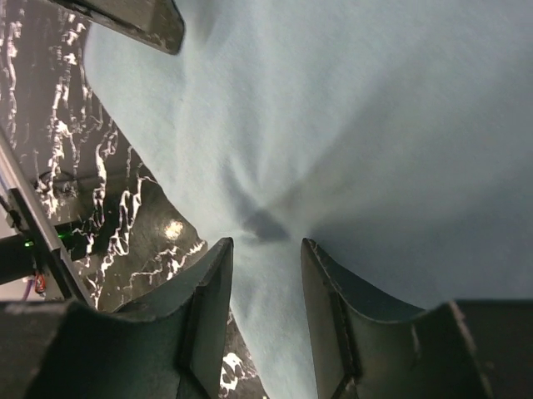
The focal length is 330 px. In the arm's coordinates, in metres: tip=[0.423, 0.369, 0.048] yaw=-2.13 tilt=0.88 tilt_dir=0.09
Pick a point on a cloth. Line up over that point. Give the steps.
Cloth: at (361, 126)
Spot straight below the gripper: (308, 226)
Offset right in the image ≈ 0.030 m
Offset up in the image ≈ 0.053 m
Image right, in the arm's axes = (cos(yaw), sin(yaw)) = (cos(-2.13), sin(-2.13)) = (-0.531, -0.848)
Image up, in the arm's axes = (-sin(yaw), cos(yaw)) = (0.848, -0.531)
Move = offset right * image right + offset up * image up = 0.030 * (-0.531, -0.848) + 0.053 * (0.848, -0.531) = (0.029, -0.054) m
New position = tip + move = (0.423, 0.369) + (0.029, -0.054) = (0.452, 0.315) m
Length of the move = sqrt(0.029^2 + (-0.054)^2) = 0.061 m
Already lined up (within 0.02 m)? 0.061 >= 0.02, so no
